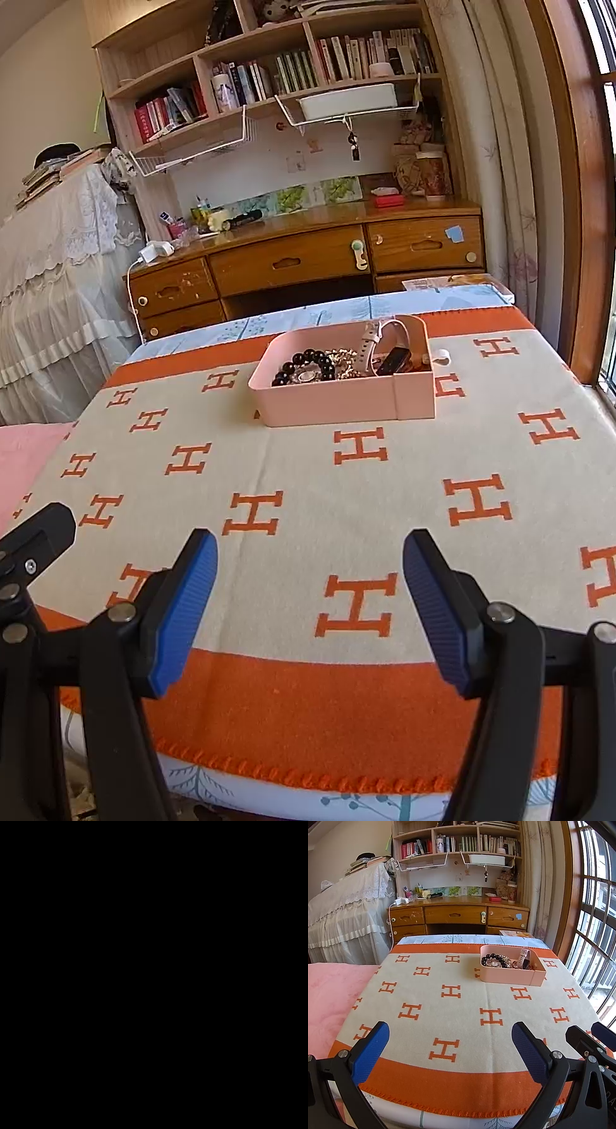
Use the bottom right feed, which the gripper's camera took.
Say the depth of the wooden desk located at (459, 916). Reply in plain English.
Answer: Looks like 1068 mm.
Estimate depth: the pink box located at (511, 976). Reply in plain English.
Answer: 352 mm, roughly.
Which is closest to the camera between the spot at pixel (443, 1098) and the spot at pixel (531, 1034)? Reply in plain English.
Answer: I'd say the spot at pixel (531, 1034).
